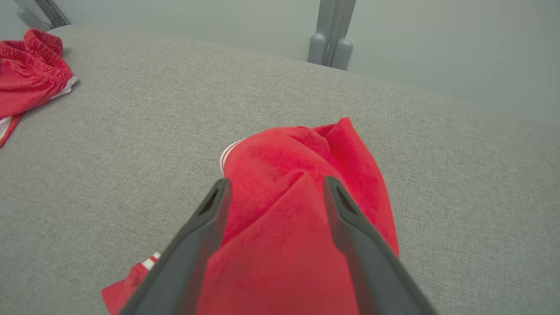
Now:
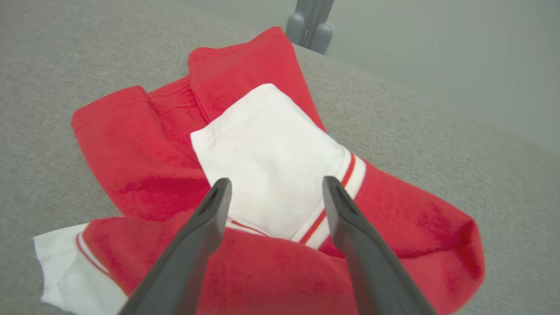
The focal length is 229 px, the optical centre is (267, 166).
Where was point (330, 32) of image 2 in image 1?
[351, 45]
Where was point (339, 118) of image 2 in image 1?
[362, 126]
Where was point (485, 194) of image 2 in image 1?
[510, 183]
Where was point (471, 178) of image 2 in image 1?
[495, 168]
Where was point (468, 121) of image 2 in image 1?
[490, 116]
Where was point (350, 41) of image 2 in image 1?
[371, 51]
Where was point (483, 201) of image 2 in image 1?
[509, 189]
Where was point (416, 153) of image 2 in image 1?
[438, 150]
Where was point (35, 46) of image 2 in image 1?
[118, 94]
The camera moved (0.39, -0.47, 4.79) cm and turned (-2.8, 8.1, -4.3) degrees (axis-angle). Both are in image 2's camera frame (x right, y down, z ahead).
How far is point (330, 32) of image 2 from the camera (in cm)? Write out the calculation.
Same point in image 1: (351, 45)
Lens distortion: small
Without the rotation = (351, 45) rotated by (2.8, -8.1, 4.3) degrees = (326, 41)
Disparity in y = 41 - 32 = 9 px, too small to triangulate
Depth by eye: about 51.0 cm
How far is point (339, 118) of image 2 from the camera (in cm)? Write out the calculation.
Same point in image 1: (362, 126)
Lens distortion: small
Without the rotation = (362, 126) rotated by (2.8, -8.1, 4.3) degrees = (330, 122)
Disparity in x = 330 - 339 = -9 px, too small to triangulate
Depth by eye: about 23.9 cm
